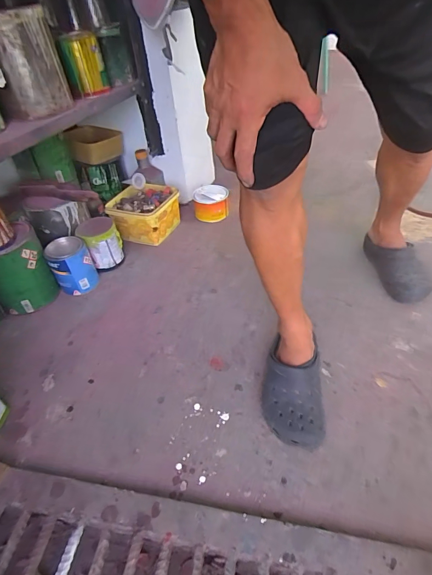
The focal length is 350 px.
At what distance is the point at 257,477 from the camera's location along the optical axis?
609 millimetres

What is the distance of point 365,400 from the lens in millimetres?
686

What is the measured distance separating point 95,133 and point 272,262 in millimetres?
877

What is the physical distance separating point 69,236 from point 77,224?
0.044 metres

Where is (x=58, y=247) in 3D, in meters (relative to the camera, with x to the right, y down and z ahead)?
(-0.433, -0.110, 0.966)

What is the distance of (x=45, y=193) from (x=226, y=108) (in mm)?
782

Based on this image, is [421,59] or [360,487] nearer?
[421,59]

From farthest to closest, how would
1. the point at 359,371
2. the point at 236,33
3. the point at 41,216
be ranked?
the point at 41,216
the point at 359,371
the point at 236,33

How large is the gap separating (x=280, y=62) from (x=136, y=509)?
0.666m

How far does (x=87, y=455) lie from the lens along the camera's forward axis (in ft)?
2.198

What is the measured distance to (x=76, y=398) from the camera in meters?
0.766

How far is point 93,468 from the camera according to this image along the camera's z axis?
64.9 cm

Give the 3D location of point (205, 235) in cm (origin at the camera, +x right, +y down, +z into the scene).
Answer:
(-3.6, -17.4, 118.0)

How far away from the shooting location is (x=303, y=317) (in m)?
0.658

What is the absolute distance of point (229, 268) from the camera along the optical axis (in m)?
1.029

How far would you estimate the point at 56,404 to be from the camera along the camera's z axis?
0.759 m

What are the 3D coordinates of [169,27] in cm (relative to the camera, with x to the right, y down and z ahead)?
(-11.6, -65.2, 87.6)

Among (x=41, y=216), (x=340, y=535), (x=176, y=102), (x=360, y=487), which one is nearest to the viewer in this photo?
(x=340, y=535)

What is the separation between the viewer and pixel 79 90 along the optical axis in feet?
3.032

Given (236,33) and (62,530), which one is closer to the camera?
(236,33)

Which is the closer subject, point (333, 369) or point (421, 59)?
point (421, 59)

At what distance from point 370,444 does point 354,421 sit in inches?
1.80

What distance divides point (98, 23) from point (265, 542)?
1273 millimetres
